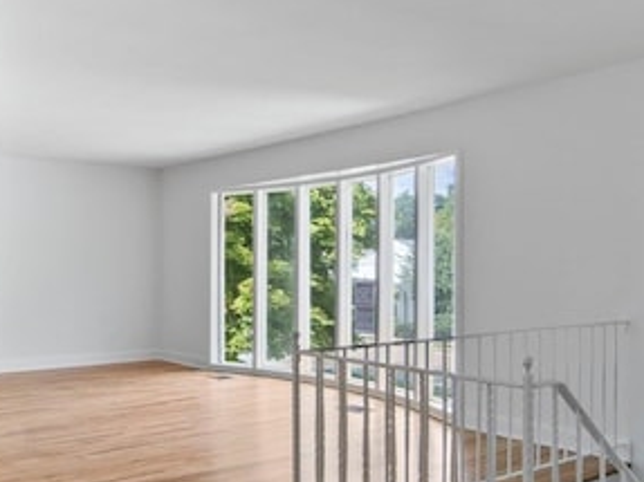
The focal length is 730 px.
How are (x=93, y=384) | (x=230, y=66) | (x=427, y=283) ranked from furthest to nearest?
(x=93, y=384), (x=427, y=283), (x=230, y=66)

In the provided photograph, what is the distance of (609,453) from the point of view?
246 cm

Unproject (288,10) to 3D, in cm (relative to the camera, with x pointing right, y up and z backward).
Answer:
(-18, 113, -364)

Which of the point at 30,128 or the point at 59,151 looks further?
the point at 59,151

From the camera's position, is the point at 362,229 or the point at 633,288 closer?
the point at 633,288

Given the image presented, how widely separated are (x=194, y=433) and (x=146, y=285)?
4019 mm

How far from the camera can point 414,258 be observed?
6.29m

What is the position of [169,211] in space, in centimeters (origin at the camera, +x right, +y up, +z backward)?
(-192, 36, -904)

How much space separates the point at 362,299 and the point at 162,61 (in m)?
3.21

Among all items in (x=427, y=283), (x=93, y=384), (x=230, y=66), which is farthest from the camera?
(x=93, y=384)

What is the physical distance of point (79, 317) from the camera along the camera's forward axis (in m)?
8.46

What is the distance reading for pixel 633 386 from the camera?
15.5ft

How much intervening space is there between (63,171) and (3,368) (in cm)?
236

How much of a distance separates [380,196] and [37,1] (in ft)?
12.5

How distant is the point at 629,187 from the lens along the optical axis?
4.81 meters

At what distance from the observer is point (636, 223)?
188 inches

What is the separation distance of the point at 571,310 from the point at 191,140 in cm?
395

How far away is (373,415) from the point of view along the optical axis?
19.9 feet

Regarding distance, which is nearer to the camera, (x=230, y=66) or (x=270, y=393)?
(x=230, y=66)

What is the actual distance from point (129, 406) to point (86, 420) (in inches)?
24.8

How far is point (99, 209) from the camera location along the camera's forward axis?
28.3 feet

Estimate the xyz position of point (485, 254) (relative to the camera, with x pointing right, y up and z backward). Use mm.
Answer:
(1190, -105, -5557)

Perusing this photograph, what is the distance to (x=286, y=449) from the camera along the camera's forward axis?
4989 millimetres
